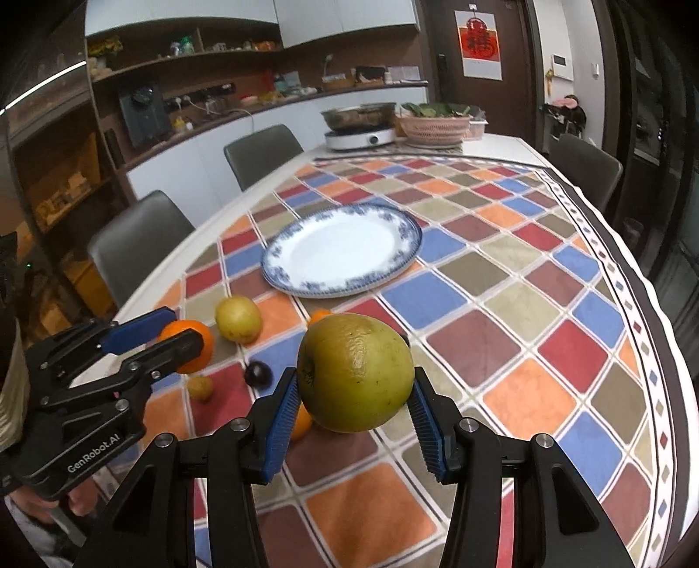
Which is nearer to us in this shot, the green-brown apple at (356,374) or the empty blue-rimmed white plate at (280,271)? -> The green-brown apple.
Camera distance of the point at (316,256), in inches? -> Roughly 13.9 inches.
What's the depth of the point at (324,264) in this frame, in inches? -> Roughly 13.3 inches.
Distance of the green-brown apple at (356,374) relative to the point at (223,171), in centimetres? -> Roughly 136.1 centimetres.
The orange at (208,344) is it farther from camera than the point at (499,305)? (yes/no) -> No.
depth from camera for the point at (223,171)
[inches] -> Roughly 43.2 inches.
